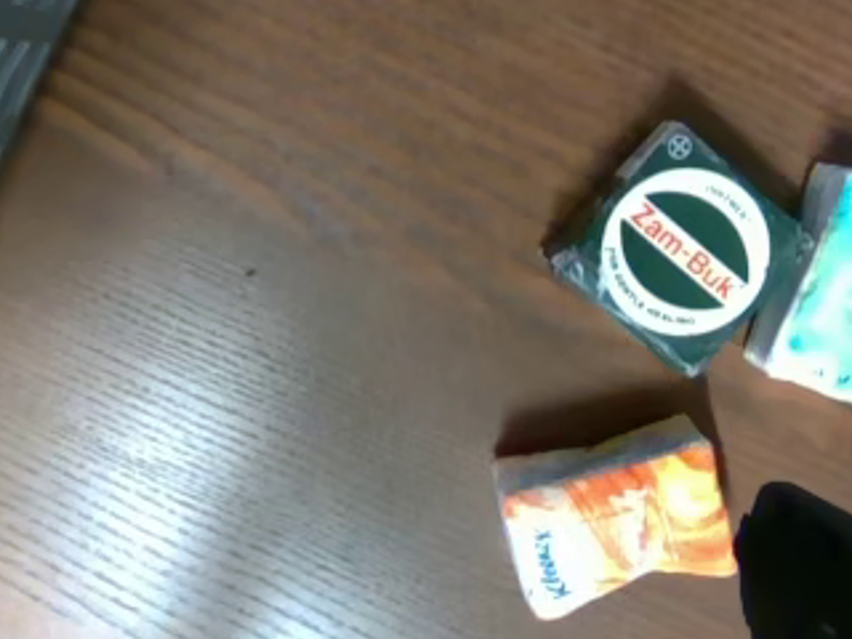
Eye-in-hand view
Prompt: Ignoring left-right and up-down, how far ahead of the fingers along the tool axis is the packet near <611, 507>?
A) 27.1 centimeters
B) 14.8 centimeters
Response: B)

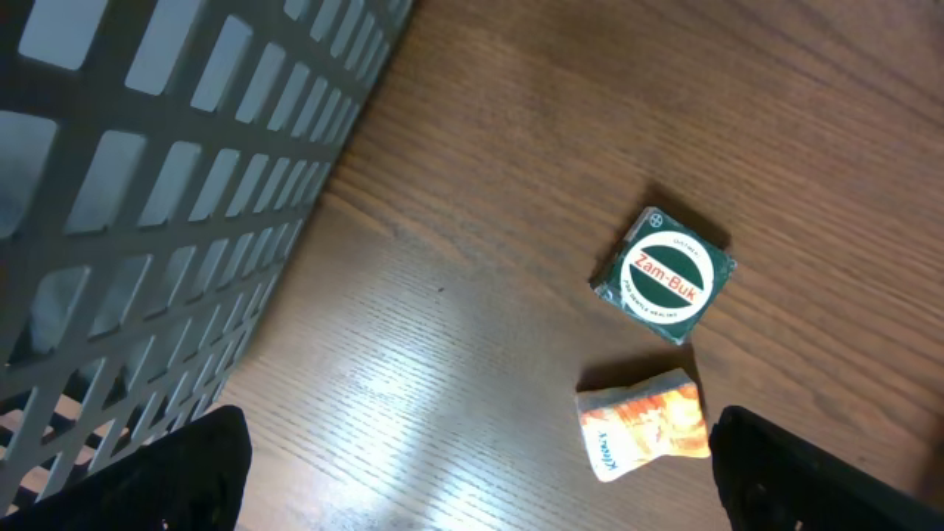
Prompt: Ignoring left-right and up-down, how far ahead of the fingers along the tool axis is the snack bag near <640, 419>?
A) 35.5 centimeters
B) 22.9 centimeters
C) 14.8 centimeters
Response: C)

